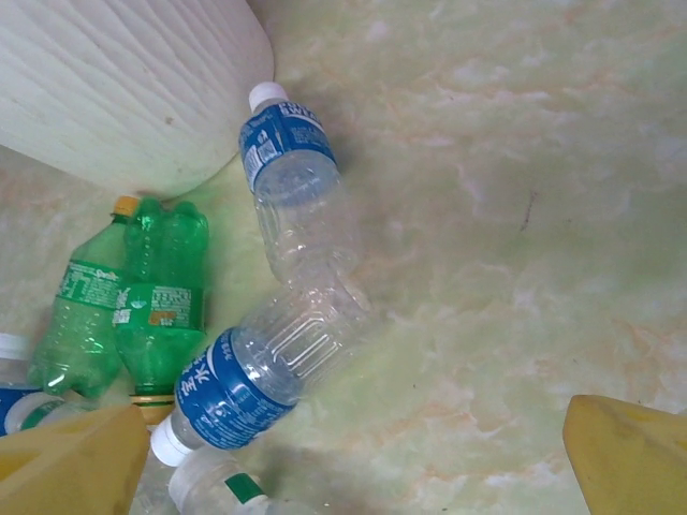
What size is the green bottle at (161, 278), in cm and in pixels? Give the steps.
Real size ≈ 13.3 cm
Endpoints: (155, 395), (165, 211)
Apparent size = √((165 − 155)² + (395 − 211)²) = 184 px
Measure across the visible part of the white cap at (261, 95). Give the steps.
Real size ≈ 2.7 cm
Endpoints: (249, 100), (282, 88)
Apparent size = √((282 − 249)² + (100 − 88)²) = 35 px
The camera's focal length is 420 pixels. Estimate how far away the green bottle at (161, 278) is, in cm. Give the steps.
Depth = focal length × real size ÷ apparent size = 420 × 13.3 ÷ 184 = 30.4 cm
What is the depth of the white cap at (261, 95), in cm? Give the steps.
Depth = focal length × real size ÷ apparent size = 420 × 2.7 ÷ 35 = 32.4 cm
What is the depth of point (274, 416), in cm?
24.5
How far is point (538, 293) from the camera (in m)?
0.25
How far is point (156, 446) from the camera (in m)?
0.26
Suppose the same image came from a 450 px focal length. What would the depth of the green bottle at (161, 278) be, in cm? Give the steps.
Depth = focal length × real size ÷ apparent size = 450 × 13.3 ÷ 184 = 32.5 cm
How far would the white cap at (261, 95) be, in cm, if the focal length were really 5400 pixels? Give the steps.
Depth = focal length × real size ÷ apparent size = 5400 × 2.7 ÷ 35 = 416.6 cm
